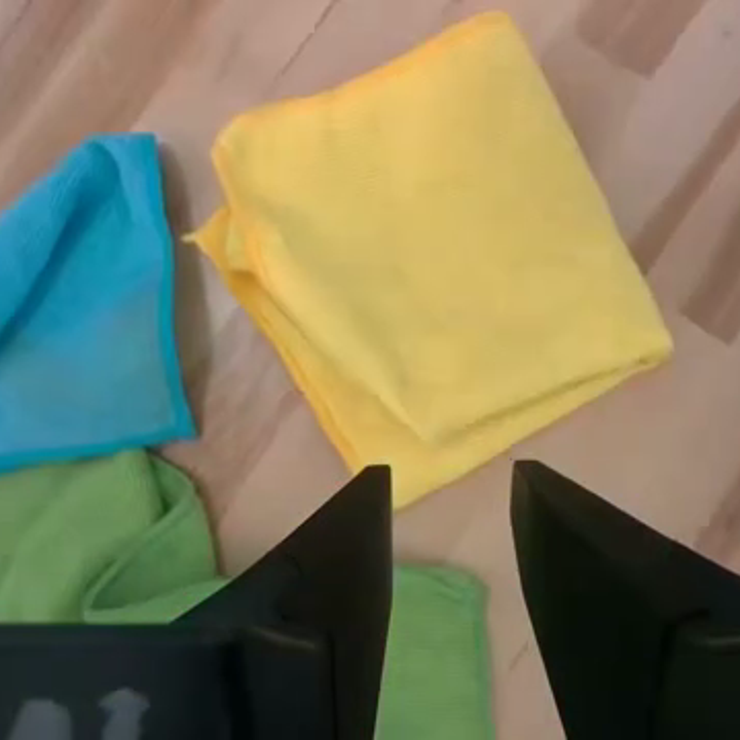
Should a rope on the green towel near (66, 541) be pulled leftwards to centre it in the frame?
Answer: No.
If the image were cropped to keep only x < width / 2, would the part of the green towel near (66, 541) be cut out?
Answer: No.
